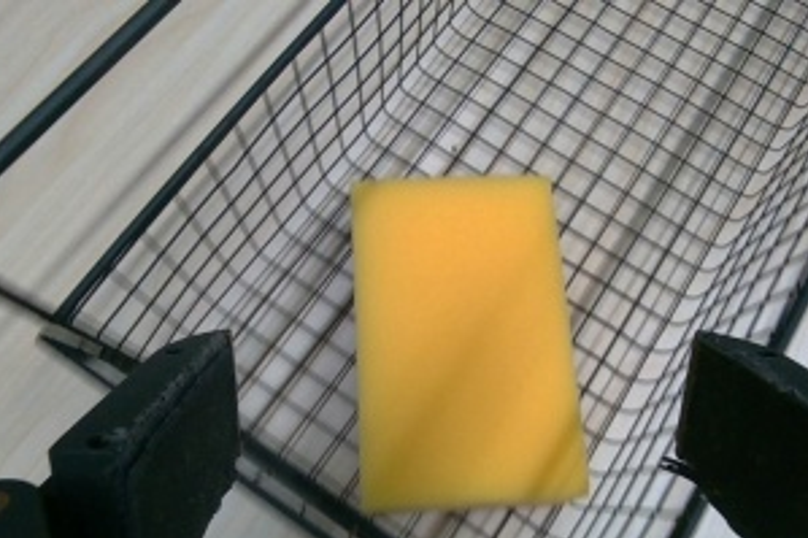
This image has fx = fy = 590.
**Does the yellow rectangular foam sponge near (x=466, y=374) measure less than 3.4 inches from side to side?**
Yep

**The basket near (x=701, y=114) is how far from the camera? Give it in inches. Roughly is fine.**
10 inches

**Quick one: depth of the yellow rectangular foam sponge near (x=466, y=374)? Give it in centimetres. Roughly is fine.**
18 centimetres

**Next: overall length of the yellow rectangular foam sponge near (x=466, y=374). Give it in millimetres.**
104 millimetres

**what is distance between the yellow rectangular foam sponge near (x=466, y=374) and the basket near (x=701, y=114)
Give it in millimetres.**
165 millimetres

